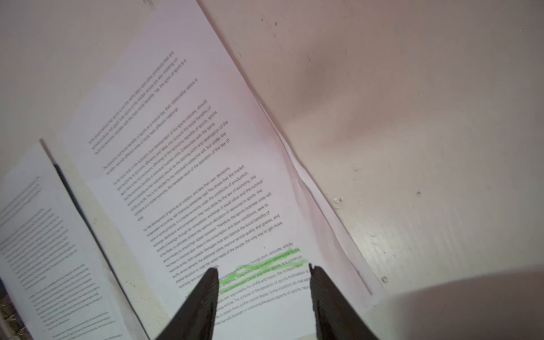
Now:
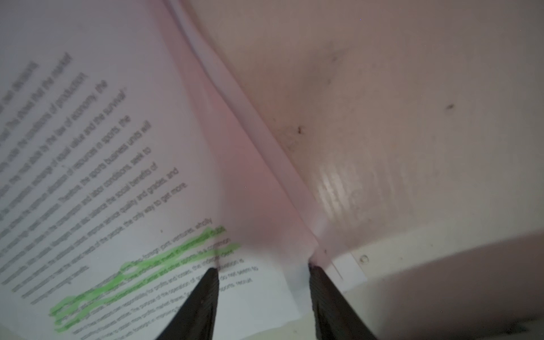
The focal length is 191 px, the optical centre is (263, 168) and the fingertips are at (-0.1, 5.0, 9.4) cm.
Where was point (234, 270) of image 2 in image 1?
[302, 278]
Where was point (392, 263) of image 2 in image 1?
[404, 284]
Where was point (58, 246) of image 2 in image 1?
[207, 251]
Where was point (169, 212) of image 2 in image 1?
[270, 237]
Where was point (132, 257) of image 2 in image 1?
[244, 262]
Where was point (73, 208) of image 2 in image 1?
[222, 231]
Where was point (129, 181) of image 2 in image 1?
[253, 219]
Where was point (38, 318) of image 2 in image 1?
[180, 297]
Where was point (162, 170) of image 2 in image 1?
[271, 214]
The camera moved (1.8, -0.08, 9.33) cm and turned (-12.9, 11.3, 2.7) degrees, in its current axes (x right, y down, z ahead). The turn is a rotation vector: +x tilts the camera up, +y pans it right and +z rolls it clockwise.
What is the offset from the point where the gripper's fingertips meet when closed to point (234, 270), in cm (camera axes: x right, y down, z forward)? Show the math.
In image 1: (302, 278)
Lens distortion: small, but non-square pixels can throw off triangulation
Estimated depth ≈ 10.6 cm
Right of the camera ≈ -1.6 cm
Down from the camera ≈ 5.3 cm
From the fingertips = (right, down, depth) - fingertips = (-1.6, 5.3, 10.6) - (-0.1, 5.0, 9.4) = (-1.5, 0.3, 1.2) cm
Would closing now pinch that exact spot? maybe
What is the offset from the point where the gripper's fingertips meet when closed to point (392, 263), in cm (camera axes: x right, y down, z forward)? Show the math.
In image 1: (404, 284)
Lens distortion: small
Without the rotation = (404, 284) rotated by (12.9, -11.3, -2.7) degrees = (346, 218)
Disparity in x = 346 - 392 = -46 px
Pixels from centre = 346 - 263 = 83 px
Depth = (focal length · move right - pixels from centre · move ahead) / disparity = (191 · 1.8 - 83 · 9.33) / (-46) = (343.8 - 774.39) / (-46) = -430.59 / (-46) = 9.4 cm
Right of the camera ≈ 6.4 cm
Down from the camera ≈ 4.3 cm
From the fingertips = (right, down, depth) - fingertips = (6.4, 4.3, 9.4) - (-0.1, 5.0, 9.4) = (6.5, -0.7, 0.0) cm
Would closing now pinch that exact spot? no
